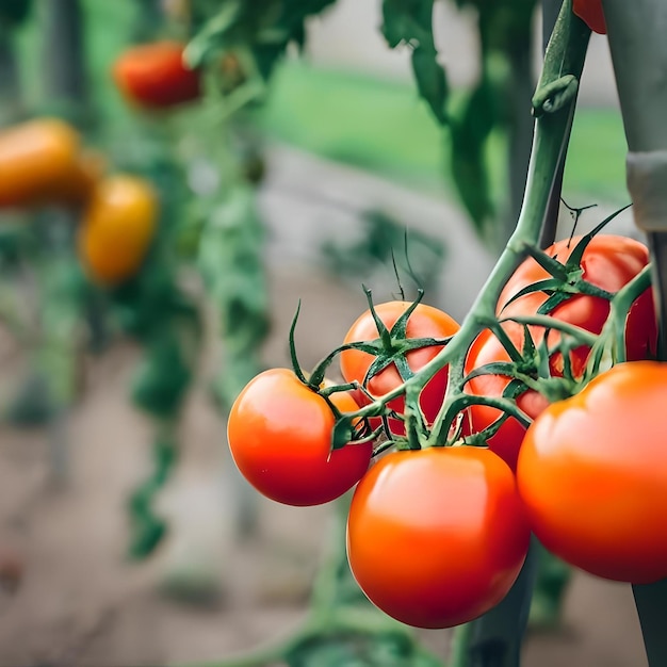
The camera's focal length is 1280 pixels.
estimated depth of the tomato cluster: 18.5 in
